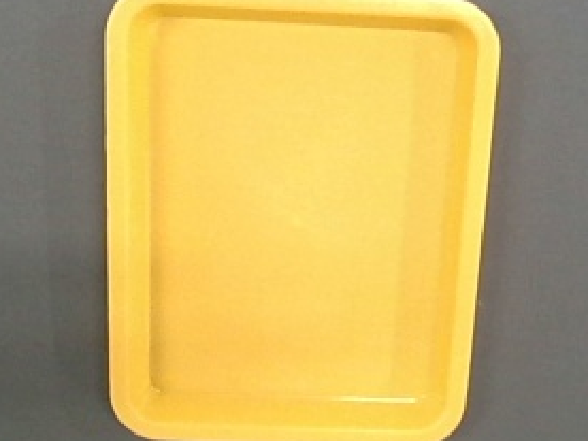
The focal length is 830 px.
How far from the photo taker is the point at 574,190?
23.69 inches

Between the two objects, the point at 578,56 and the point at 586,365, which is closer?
the point at 578,56

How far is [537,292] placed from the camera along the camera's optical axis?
0.622 metres

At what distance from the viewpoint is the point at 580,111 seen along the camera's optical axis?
58.7 cm

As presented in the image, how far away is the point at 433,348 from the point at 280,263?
13.6 cm

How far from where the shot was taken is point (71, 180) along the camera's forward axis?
0.605 m

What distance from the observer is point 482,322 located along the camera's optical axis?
62.8cm

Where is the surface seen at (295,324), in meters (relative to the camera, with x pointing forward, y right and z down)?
(0.630, 0.001, 0.079)

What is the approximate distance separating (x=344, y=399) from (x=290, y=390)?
4.2 cm

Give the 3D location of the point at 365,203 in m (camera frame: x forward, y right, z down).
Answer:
(0.605, 0.053, -0.013)

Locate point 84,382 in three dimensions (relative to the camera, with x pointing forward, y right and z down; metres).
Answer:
(0.645, -0.161, 0.125)

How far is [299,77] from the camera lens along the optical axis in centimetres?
58.2

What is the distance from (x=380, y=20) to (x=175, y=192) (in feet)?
0.627

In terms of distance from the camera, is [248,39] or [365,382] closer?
[248,39]

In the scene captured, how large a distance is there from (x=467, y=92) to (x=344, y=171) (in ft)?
0.342

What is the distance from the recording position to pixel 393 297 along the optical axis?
2.046 ft

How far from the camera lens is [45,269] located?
0.623 metres

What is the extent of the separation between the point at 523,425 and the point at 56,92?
43.6 centimetres

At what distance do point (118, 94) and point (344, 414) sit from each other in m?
0.292

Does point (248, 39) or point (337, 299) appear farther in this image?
point (337, 299)

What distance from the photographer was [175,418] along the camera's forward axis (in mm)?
630
